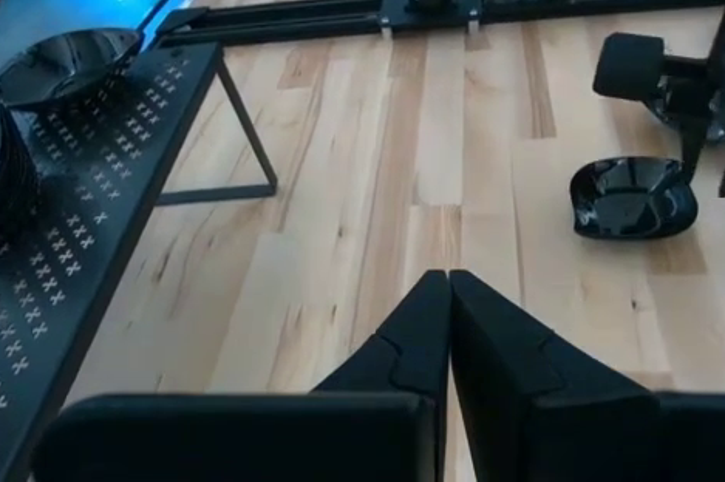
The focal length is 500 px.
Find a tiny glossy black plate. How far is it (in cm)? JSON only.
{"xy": [636, 204], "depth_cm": 37.9}
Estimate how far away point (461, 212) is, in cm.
42.6
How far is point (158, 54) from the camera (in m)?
0.364
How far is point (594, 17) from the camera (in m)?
0.596
